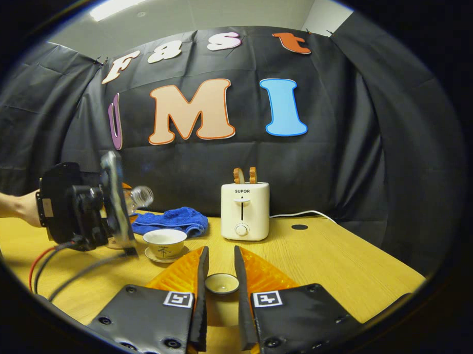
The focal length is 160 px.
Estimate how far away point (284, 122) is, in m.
0.565
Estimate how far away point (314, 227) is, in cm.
45.6
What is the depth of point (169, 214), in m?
0.508
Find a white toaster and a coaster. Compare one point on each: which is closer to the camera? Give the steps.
White toaster: at (244, 198), depth ≈ 39.3 cm
Coaster: at (185, 249), depth ≈ 30.2 cm
Comparison: 30.2 < 39.3
Answer: coaster
